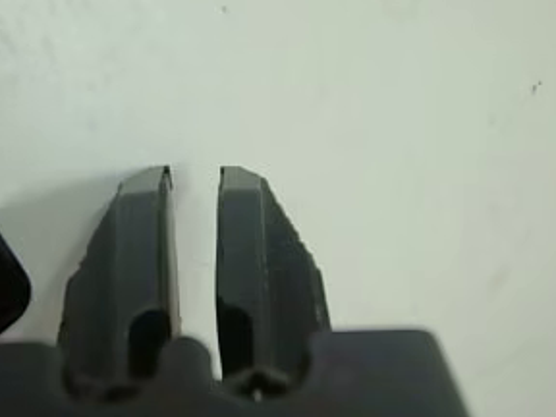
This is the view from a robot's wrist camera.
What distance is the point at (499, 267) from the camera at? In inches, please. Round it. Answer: Approximately 11 in.
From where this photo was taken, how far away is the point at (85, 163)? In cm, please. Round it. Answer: Approximately 10 cm.
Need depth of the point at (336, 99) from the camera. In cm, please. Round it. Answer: Approximately 15 cm.
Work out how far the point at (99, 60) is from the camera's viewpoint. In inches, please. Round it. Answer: Approximately 4 in.
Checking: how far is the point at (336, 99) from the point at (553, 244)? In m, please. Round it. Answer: Approximately 0.21 m.
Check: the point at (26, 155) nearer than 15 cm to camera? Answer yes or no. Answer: Yes.
